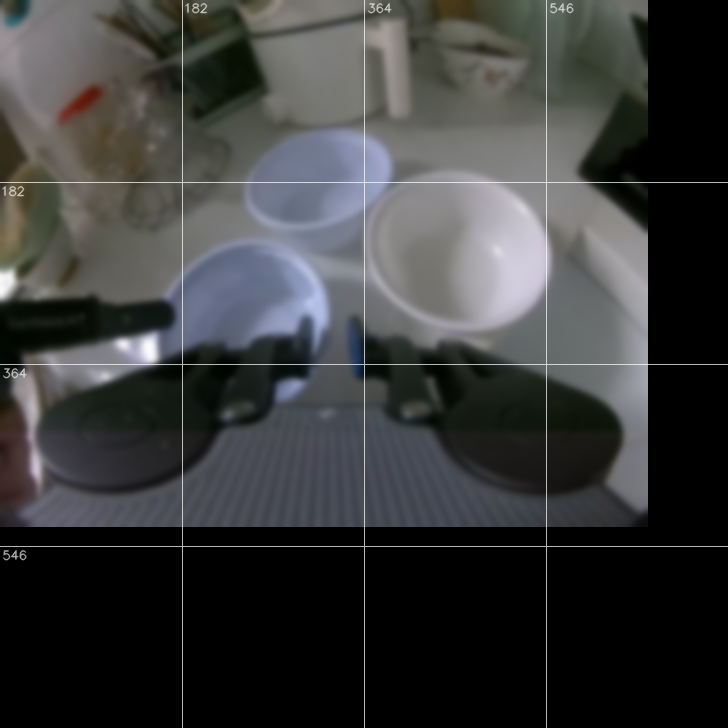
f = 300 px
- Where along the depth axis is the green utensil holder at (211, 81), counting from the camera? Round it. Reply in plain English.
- Looking through the camera, the green utensil holder at (211, 81) is about 0.38 m away.
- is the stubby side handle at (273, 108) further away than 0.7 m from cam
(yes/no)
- No.
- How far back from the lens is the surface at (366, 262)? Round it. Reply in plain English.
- From the lens, the surface at (366, 262) is about 0.23 m away.
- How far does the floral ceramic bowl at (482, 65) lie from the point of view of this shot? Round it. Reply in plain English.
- The floral ceramic bowl at (482, 65) lies at roughly 0.27 m from the camera.
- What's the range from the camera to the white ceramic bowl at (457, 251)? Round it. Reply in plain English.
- The depth of the white ceramic bowl at (457, 251) is 0.21 m.
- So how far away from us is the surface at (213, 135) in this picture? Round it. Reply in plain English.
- The camera is separated from the surface at (213, 135) by 0.39 m.
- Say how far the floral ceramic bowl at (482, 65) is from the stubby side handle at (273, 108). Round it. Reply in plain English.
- Measured in 3D, the distance from the floral ceramic bowl at (482, 65) to the stubby side handle at (273, 108) is 0.27 m.
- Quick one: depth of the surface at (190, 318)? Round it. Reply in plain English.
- Measured from the camera, the surface at (190, 318) is 0.17 m away.
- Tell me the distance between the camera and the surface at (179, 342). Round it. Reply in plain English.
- The range from the camera to the surface at (179, 342) is 0.16 m.
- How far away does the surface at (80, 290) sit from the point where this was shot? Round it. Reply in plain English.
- Relative to the camera, the surface at (80, 290) sits at a depth of 0.27 m.
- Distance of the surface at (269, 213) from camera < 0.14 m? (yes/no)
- No.
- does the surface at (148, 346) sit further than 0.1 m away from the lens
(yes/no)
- Yes.
